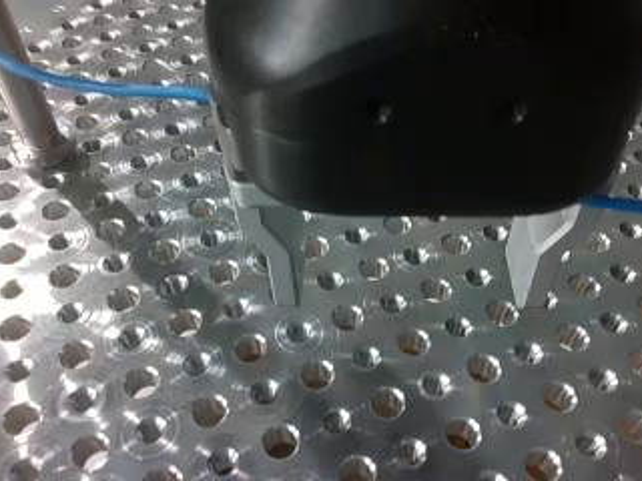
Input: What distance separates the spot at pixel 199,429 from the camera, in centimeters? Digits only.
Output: 15.1
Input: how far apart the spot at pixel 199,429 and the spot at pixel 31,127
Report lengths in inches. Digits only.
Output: 4.6
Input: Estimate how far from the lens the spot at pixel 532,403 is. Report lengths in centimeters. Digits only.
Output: 15.3
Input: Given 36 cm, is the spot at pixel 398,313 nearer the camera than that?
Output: yes
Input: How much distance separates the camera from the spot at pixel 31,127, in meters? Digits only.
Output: 0.204
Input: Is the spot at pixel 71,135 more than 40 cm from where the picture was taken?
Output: no
